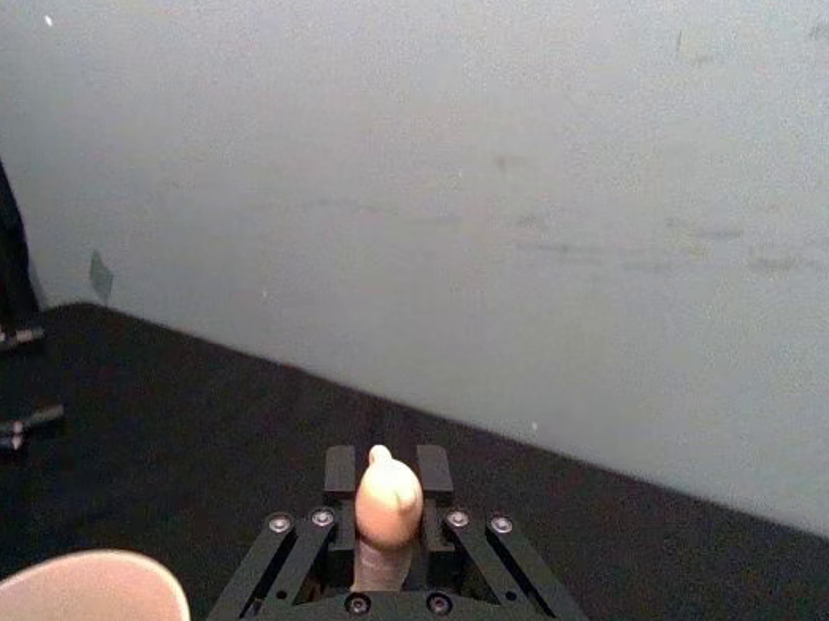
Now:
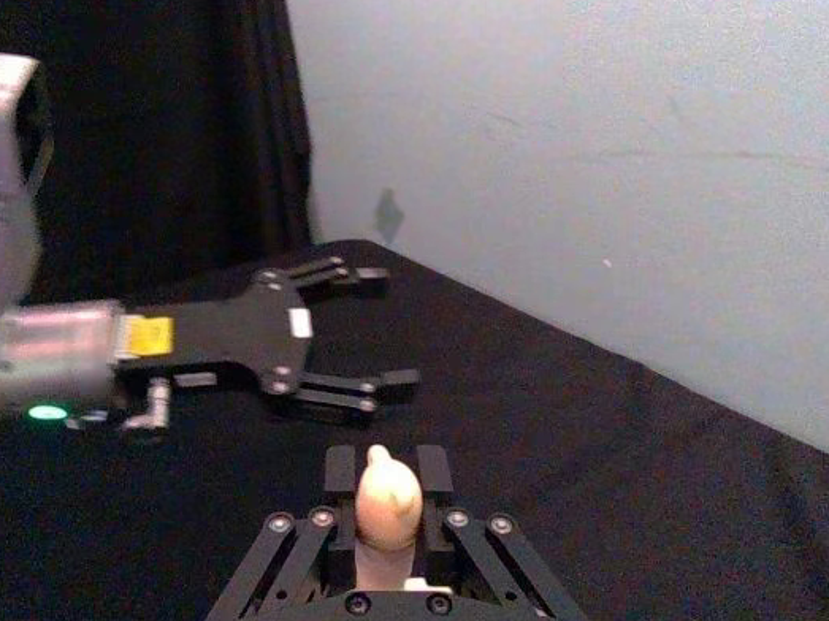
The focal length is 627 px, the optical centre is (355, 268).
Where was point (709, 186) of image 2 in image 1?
[312, 226]
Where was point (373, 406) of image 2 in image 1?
[20, 443]
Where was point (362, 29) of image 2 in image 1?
[45, 111]
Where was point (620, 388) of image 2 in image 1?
[284, 392]
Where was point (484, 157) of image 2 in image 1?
[165, 218]
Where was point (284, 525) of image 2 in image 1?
on the gripper
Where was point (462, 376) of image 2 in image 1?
[160, 409]
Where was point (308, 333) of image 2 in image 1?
out of view
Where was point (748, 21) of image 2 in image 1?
[306, 108]
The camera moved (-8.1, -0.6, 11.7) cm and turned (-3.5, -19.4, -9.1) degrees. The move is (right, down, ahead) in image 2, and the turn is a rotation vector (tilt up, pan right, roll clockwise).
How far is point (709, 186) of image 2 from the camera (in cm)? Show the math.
Match in image 1: (312, 226)
Lens distortion: small
Without the rotation = (312, 226) rotated by (3.5, 19.4, 9.1) degrees = (539, 196)
Parallax in x = 539 - 709 = -170 px
Pixels from centre = 539 - 355 = 184 px
Depth = (focal length * move right - pixels from centre * move ahead) / parallax = (627 * (-8.1) - 184 * 11.7) / (-170) = (-5078.7 - 2152.8) / (-170) = -7231.5 / (-170) = 42.5 cm
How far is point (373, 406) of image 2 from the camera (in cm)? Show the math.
Match in image 1: (20, 443)
Lens distortion: small
Without the rotation = (20, 443) rotated by (3.5, 19.4, 9.1) degrees = (244, 353)
Parallax in x = 244 - 373 = -129 px
Pixels from centre = 244 - 355 = -111 px
Depth = (focal length * move right - pixels from centre * move ahead) / parallax = (627 * (-8.1) - (-111) * 11.7) / (-129) = (-5078.7 - (-1298.7)) / (-129) = -3780 / (-129) = 29.3 cm
